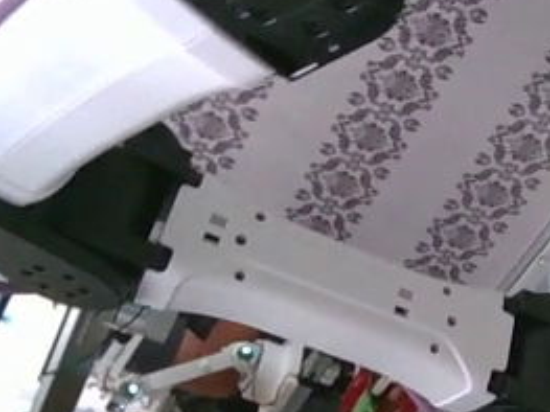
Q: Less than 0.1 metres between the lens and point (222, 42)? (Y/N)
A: N
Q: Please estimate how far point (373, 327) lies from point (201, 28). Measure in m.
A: Straight line: 0.234 metres.
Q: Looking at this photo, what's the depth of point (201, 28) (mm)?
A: About 231 millimetres from the camera.
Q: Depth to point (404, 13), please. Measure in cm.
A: 68.9 centimetres, roughly.
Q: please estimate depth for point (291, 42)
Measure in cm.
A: I'd say 22.4 centimetres.
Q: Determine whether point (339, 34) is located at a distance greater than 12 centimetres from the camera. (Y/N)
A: Y
